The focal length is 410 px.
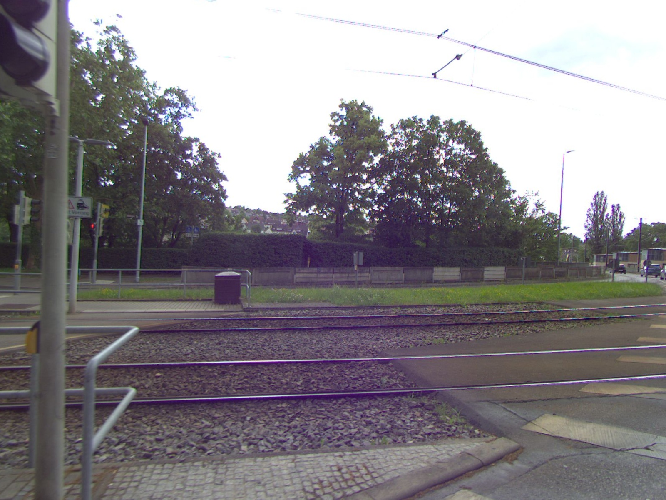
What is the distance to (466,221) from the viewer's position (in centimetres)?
2884

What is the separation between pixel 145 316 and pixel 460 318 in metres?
7.03

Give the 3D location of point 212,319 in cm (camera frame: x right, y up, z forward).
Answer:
(-264, -145, 880)

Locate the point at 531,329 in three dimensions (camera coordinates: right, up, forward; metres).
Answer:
(4.03, -1.55, 8.47)

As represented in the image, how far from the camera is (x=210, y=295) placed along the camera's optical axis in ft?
40.9

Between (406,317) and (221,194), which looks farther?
(221,194)

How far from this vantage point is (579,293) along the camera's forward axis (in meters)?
15.6

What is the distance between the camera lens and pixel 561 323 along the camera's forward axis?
931 cm

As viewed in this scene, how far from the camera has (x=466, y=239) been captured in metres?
29.4

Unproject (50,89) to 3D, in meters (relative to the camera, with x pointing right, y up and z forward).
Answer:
(-1.55, 0.85, 2.20)

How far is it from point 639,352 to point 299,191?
21.1 metres

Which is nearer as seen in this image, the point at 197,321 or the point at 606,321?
the point at 197,321

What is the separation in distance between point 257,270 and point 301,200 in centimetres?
880

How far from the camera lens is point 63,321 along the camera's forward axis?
7.71 m

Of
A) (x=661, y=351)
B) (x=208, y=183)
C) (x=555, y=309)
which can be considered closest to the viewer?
(x=661, y=351)

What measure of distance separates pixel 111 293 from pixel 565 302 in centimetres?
1419

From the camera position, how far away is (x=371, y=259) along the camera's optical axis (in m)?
26.4

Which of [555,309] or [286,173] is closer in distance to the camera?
[555,309]

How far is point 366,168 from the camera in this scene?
1008 inches

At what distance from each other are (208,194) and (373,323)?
23282 mm

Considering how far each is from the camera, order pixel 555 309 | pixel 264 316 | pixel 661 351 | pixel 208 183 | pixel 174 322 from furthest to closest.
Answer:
pixel 208 183 > pixel 555 309 > pixel 264 316 > pixel 174 322 > pixel 661 351

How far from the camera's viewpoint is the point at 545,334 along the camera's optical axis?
7.88m

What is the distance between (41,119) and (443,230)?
2735 centimetres
